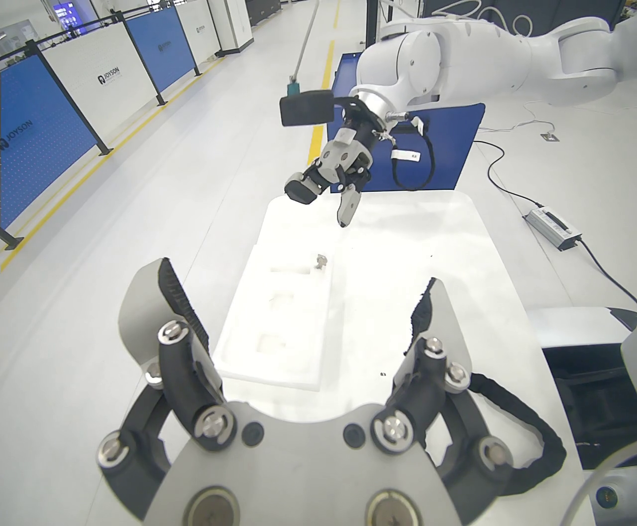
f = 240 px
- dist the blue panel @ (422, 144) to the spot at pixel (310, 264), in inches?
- around 18.7 inches
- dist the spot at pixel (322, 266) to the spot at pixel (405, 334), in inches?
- around 8.6 inches
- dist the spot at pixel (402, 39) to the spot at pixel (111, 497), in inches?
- around 60.1 inches
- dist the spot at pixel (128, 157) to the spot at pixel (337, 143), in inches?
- around 124.6 inches
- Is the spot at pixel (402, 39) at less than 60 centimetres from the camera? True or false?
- true
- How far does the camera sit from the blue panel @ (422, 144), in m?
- around 0.650 metres
